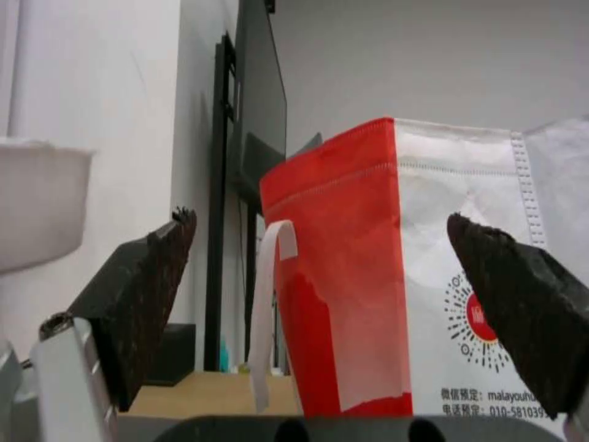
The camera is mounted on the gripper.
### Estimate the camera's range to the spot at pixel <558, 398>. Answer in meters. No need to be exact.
About 0.08 m

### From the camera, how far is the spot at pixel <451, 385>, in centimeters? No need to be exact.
About 16 cm

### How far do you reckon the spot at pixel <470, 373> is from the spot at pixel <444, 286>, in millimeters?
About 37 mm

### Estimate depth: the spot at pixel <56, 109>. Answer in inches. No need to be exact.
About 37 in

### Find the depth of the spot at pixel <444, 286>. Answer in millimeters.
About 173 mm

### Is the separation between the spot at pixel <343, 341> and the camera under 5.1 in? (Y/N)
N

